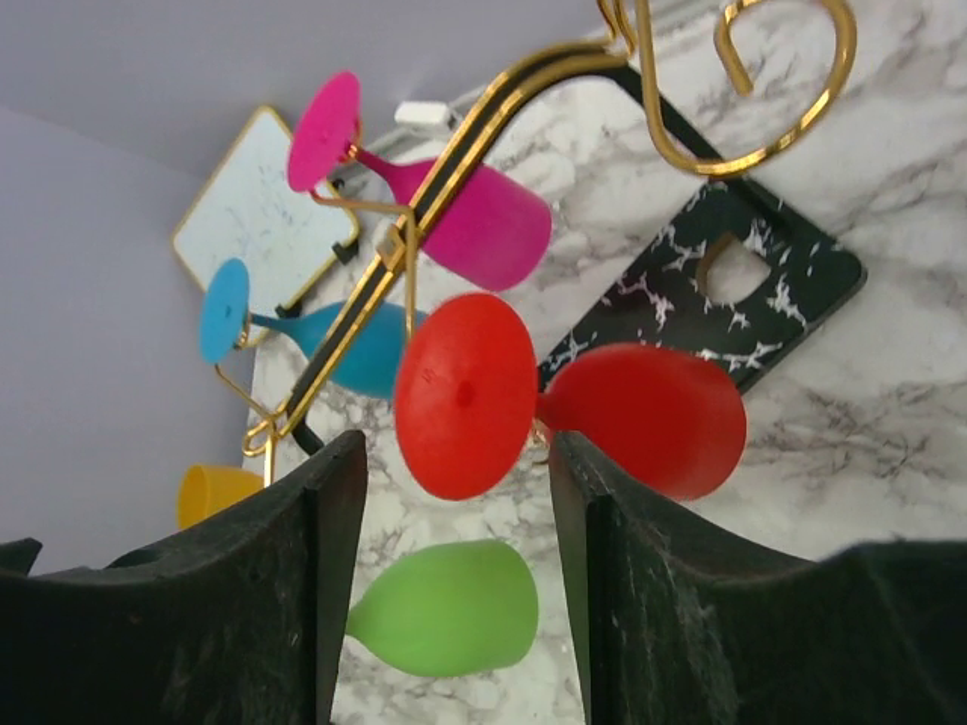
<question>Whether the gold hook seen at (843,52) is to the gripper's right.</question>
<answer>yes</answer>
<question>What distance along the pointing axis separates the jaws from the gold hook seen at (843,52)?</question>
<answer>About 2.7 inches, forward only.</answer>
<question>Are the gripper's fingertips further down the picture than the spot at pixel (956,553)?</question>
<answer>No.</answer>
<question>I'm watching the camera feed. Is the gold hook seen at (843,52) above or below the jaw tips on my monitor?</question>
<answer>The gold hook seen at (843,52) appears above the jaw tips in the picture.</answer>
